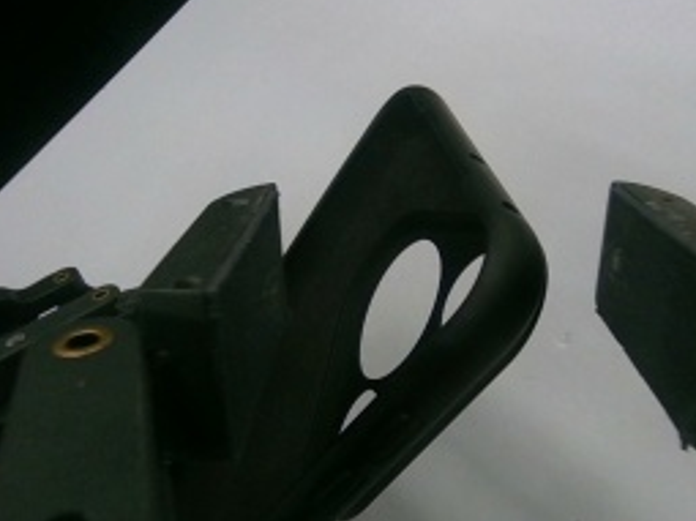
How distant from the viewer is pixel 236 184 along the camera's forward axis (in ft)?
1.108

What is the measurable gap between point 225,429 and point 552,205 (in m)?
0.191

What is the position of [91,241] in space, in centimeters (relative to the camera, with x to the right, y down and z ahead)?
(-15.5, -1.2, 37.5)

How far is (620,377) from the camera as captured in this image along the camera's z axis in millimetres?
193

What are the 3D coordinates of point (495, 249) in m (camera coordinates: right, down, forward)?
(0.021, -0.002, 0.082)

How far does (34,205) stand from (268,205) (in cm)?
38.6

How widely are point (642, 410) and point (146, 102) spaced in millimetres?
378

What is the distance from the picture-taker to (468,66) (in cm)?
30.1

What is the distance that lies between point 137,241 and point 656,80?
285mm

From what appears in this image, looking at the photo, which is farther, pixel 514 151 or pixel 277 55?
pixel 277 55

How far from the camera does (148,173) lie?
1.261 feet

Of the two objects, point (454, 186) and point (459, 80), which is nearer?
point (454, 186)

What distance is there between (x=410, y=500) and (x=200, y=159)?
0.241 metres

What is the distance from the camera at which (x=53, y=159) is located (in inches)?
17.69

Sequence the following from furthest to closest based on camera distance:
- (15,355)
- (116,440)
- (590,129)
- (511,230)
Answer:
1. (590,129)
2. (15,355)
3. (511,230)
4. (116,440)

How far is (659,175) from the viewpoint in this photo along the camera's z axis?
0.728ft

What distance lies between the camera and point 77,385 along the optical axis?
2.76 inches

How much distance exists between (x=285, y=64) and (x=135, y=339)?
328 millimetres

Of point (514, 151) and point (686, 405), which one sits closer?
point (686, 405)

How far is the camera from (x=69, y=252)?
377mm

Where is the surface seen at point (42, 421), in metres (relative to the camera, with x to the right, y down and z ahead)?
(-0.032, 0.017, 0.065)

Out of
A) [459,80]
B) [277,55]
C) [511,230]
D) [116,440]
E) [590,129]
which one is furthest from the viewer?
[277,55]

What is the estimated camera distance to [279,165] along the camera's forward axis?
0.329m
